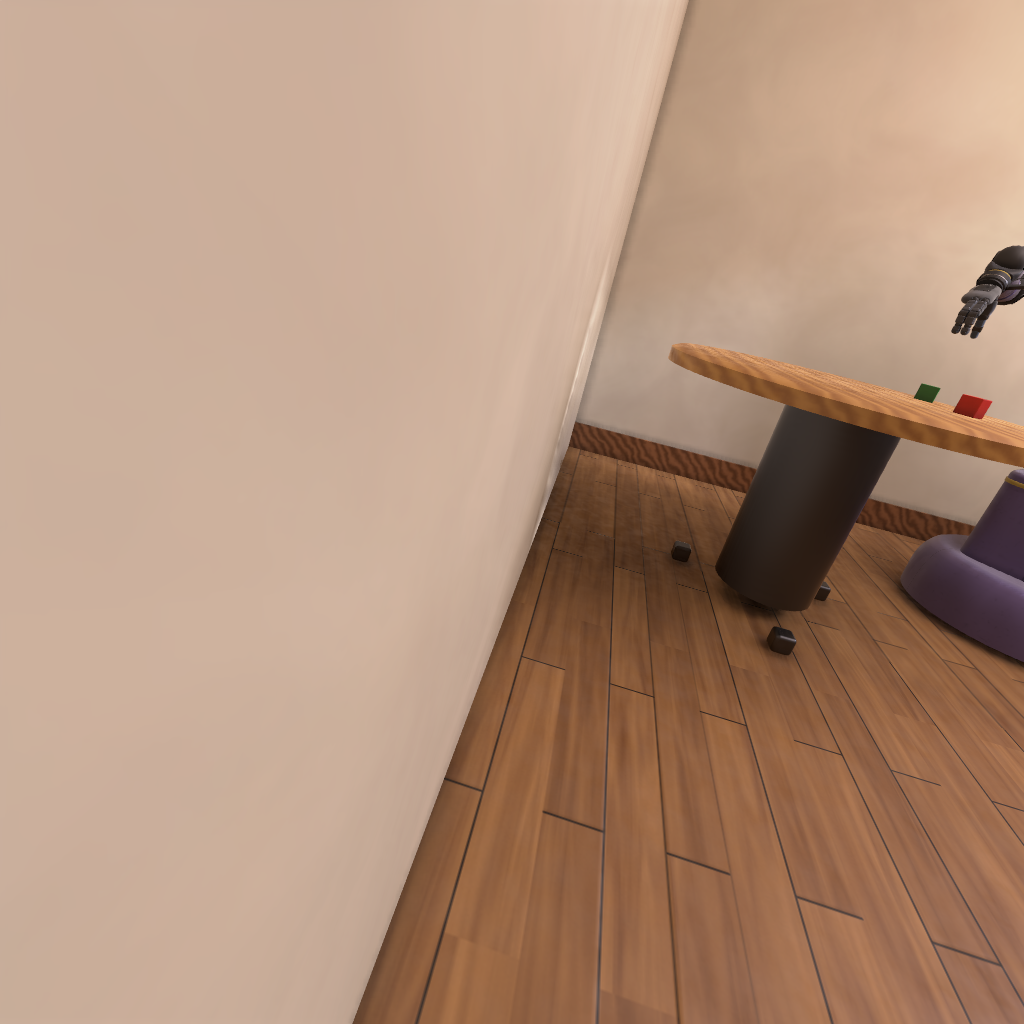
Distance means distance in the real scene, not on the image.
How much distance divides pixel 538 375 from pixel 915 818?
3.261ft

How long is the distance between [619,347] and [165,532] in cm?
238.5

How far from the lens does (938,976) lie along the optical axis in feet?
2.167

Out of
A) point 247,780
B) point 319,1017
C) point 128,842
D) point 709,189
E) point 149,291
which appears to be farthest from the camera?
point 709,189

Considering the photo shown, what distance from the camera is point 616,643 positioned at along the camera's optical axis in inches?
45.31

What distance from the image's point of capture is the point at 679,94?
1.929 metres

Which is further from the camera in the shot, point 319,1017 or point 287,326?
point 319,1017

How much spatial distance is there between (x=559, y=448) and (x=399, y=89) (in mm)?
1444

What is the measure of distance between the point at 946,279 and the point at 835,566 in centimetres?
119.9

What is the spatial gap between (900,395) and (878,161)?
1.169m

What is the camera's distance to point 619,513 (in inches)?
72.80

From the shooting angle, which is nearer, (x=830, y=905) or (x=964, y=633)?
(x=830, y=905)

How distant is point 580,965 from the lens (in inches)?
23.18

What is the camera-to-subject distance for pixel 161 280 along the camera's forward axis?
0.073 meters

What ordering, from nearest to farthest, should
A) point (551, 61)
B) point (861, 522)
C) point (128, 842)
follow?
point (128, 842) < point (551, 61) < point (861, 522)

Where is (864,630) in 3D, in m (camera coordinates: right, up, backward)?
(0.980, -0.330, -1.451)

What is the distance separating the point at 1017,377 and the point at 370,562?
2814 millimetres

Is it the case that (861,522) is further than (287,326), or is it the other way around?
(861,522)

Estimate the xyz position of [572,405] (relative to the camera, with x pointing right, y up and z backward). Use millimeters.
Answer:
(188, 330, -1618)

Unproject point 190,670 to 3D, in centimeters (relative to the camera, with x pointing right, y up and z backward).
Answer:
(-6.4, -3.1, -10.4)

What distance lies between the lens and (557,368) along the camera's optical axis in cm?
73.2

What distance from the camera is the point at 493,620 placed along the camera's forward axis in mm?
860

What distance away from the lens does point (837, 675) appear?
48.11 inches
